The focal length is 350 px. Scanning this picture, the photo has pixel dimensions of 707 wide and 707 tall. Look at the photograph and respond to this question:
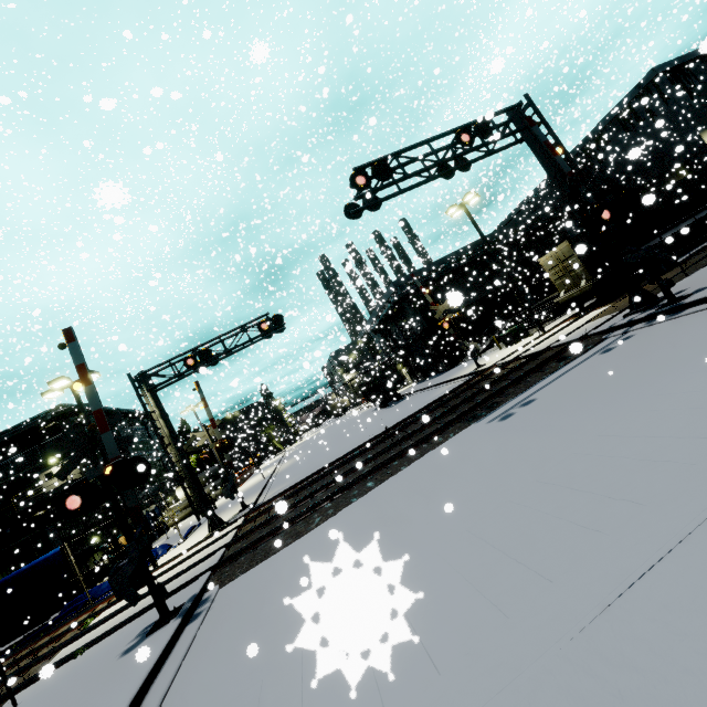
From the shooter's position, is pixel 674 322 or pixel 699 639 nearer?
pixel 699 639

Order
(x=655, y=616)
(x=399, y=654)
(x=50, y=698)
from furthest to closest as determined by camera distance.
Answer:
(x=50, y=698), (x=399, y=654), (x=655, y=616)

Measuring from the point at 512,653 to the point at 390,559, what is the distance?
2.94 meters

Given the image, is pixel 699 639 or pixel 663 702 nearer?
pixel 663 702

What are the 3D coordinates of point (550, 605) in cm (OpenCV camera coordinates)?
(184, 235, 329)

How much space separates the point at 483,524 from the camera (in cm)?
527

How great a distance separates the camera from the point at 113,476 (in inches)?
325

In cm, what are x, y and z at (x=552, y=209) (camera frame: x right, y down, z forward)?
(2320, -1677, 4112)

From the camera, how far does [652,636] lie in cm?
258

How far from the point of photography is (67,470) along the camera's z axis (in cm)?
857

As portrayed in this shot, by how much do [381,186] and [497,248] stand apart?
30.9 meters

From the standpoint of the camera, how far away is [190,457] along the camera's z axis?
7300 centimetres

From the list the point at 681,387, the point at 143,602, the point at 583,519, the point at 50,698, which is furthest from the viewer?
the point at 143,602

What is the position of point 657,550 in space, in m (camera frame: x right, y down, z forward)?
(2.78, 1.80, 3.23)

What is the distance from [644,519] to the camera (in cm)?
368

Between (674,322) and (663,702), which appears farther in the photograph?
(674,322)

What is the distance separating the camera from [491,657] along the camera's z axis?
10.3ft

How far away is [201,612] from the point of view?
802 cm

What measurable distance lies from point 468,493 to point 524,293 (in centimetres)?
3780

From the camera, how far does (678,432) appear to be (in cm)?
482

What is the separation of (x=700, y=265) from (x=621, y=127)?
36379 mm

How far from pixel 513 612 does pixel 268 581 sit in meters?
6.08

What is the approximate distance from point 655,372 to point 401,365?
4160cm
